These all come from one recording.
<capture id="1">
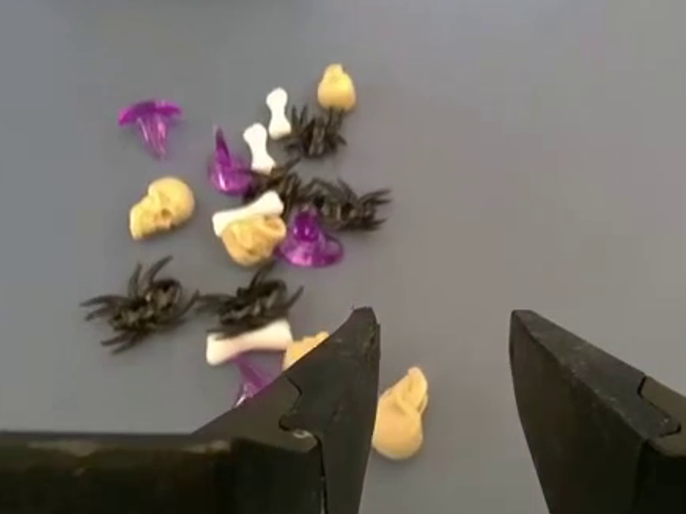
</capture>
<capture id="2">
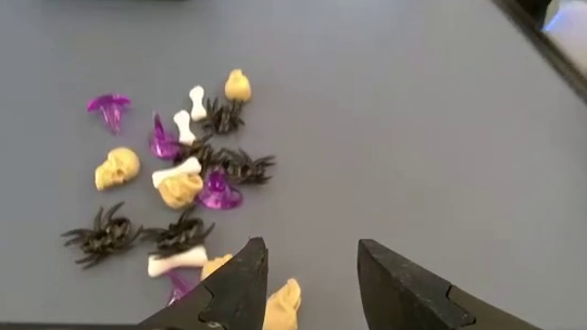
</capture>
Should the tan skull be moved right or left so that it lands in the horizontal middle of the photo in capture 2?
Right.

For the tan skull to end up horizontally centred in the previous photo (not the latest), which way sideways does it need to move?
Right.

